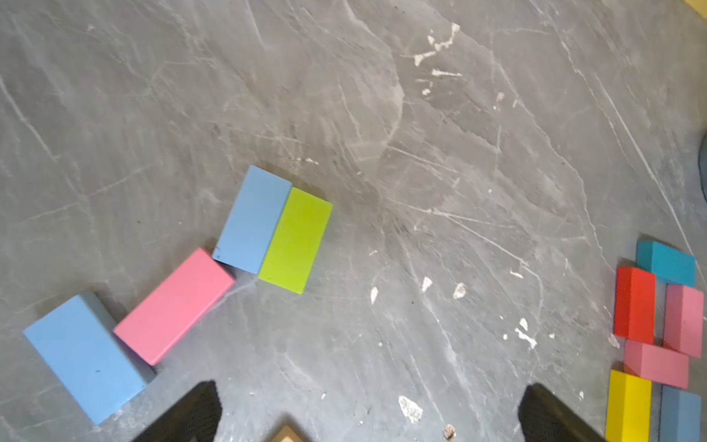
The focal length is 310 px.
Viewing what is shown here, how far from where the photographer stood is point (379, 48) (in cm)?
25.6

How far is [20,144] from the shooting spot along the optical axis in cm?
18.8

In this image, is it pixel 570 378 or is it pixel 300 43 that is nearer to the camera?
pixel 300 43

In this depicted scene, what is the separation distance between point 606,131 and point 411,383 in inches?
11.99

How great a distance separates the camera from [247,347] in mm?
205

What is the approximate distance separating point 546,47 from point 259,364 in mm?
368

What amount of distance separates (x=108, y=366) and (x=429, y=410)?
0.206 metres

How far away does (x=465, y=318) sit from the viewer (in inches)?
9.61

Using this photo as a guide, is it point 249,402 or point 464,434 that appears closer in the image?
point 249,402

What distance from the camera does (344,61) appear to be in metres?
0.247

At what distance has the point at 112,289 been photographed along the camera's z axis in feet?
0.627

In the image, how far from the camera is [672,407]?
10.80 inches

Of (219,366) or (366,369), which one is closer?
(219,366)

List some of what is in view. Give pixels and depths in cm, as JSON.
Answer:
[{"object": "loose pink block", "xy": [173, 305], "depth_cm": 18.4}, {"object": "green block", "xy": [296, 239], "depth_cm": 20.6}]

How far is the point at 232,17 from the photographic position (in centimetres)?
22.9

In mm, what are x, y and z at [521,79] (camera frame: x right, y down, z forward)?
(159, -125, 290)

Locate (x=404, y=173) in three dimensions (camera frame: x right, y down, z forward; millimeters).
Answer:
(41, -36, 247)

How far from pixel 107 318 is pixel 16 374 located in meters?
0.050
